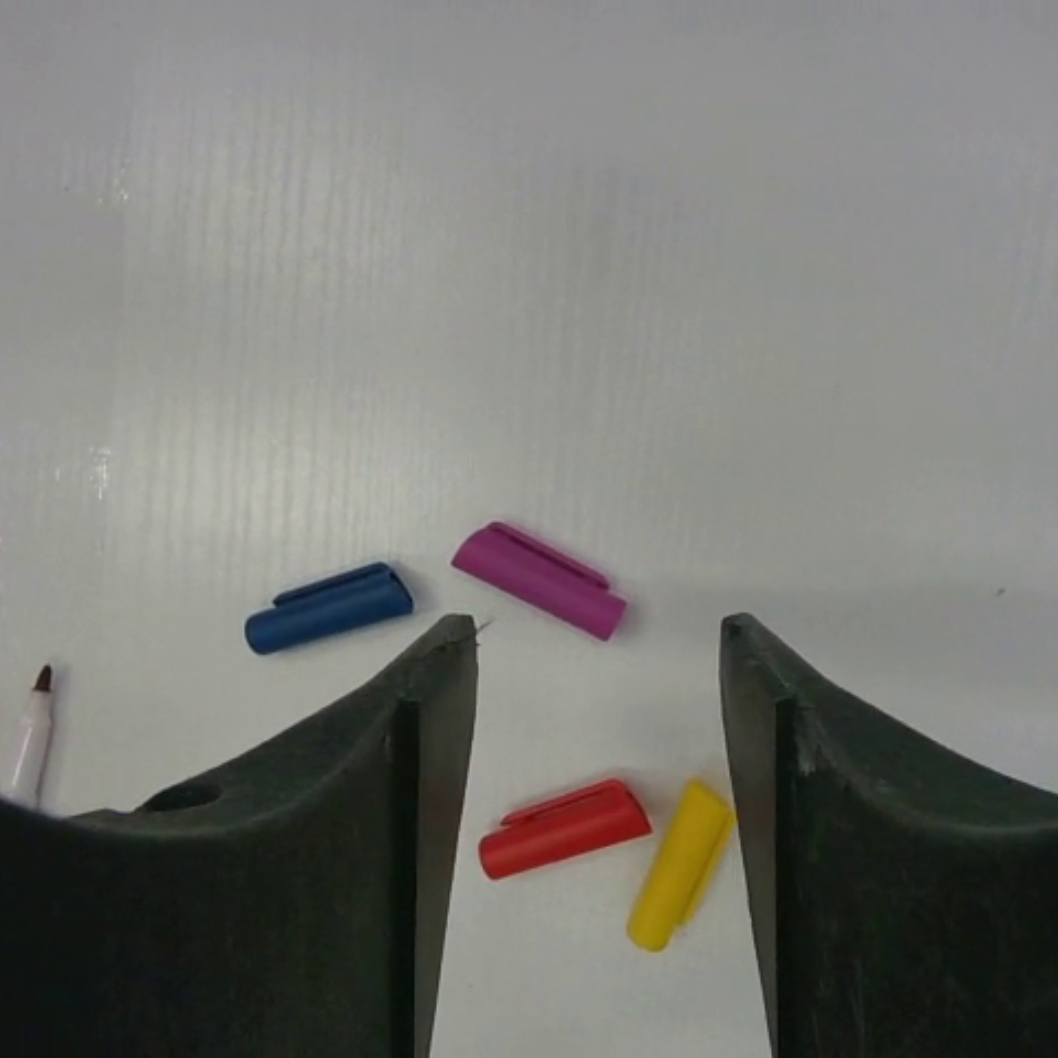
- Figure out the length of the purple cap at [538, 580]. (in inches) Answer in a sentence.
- At full length, the purple cap at [538, 580] measures close to 1.6 in.
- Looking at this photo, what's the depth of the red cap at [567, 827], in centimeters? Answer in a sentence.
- From the lens, the red cap at [567, 827] is about 20.6 cm away.
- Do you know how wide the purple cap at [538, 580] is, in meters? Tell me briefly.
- Width-wise, the purple cap at [538, 580] comes in at 0.015 m.
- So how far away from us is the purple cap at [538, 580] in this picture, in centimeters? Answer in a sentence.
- The camera is separated from the purple cap at [538, 580] by 20.4 cm.
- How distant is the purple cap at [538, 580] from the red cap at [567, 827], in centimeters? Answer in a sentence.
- The straight-line distance between the red cap at [567, 827] and the purple cap at [538, 580] is 5.9 cm.
